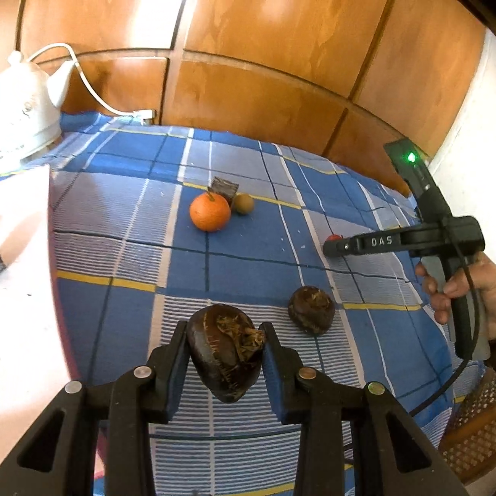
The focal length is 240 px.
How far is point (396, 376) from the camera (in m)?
0.173
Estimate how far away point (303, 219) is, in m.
0.295
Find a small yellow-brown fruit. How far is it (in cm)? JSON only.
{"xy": [243, 205], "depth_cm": 25.7}
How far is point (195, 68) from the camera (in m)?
0.329
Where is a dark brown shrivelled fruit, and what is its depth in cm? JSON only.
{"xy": [226, 347], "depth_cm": 9.7}
